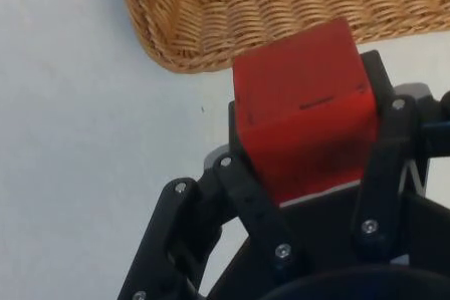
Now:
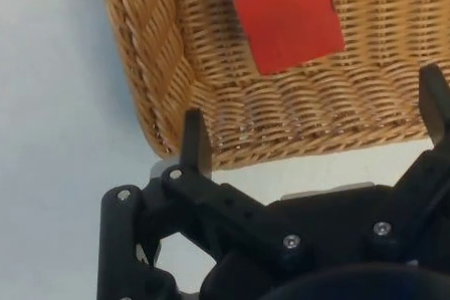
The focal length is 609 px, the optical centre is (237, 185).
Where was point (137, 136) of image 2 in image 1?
[137, 52]
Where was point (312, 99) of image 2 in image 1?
[286, 9]
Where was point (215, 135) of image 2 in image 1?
[201, 42]
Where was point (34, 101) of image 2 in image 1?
[48, 19]
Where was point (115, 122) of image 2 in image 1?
[117, 38]
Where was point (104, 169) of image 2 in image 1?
[111, 82]
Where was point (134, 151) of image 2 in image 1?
[135, 65]
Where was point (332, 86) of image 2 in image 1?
out of view
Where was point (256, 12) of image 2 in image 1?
out of view
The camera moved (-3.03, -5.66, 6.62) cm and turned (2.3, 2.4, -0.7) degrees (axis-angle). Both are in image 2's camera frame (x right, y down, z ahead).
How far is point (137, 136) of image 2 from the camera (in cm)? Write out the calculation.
In image 1: (137, 52)
Lens distortion: small
Corrected for the turn = (137, 52) rotated by (-2.3, -2.4, 0.7) degrees = (113, 75)
Parallax in y = 75 − 136 = -61 px
Pixels from centre = 75 − 185 = -110 px
Depth = (focal length × move down − pixels from centre × move ahead) / parallax = (609 × (-5.66) − (-110) × 6.62) / (-61) = (-3446.94 − (-728.2)) / (-61) = -2718.74 / (-61) = 44.6 cm
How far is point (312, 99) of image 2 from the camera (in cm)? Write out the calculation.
In image 1: (286, 9)
Lens distortion: small
Corrected for the turn = (286, 9) rotated by (-2.3, -2.4, 0.7) degrees = (262, 36)
Parallax in y = 36 − 99 = -63 px
Pixels from centre = 36 − 185 = -149 px
Depth = (focal length × move down − pixels from centre × move ahead) / parallax = (609 × (-5.66) − (-149) × 6.62) / (-63) = (-3446.94 − (-986.38)) / (-63) = -2460.56 / (-63) = 39.1 cm
